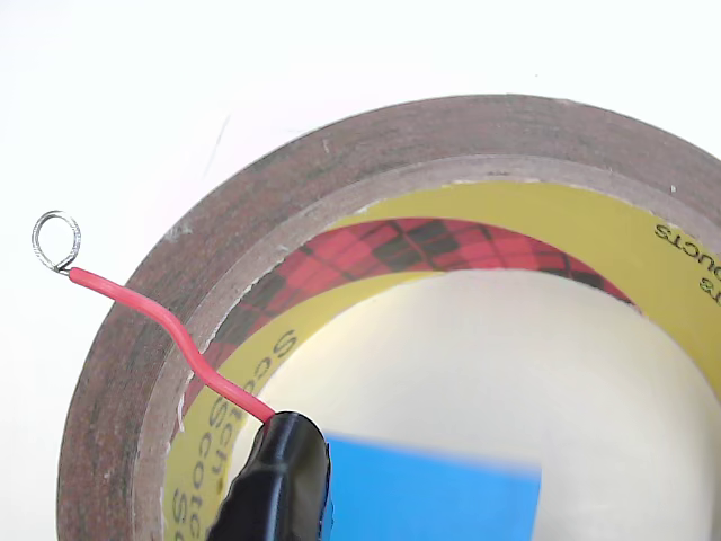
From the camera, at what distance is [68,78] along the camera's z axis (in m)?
0.255

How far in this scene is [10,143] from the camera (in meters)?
0.244

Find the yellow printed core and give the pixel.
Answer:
(631, 232)

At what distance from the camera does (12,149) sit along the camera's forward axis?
0.797ft

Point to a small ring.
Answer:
[56,239]
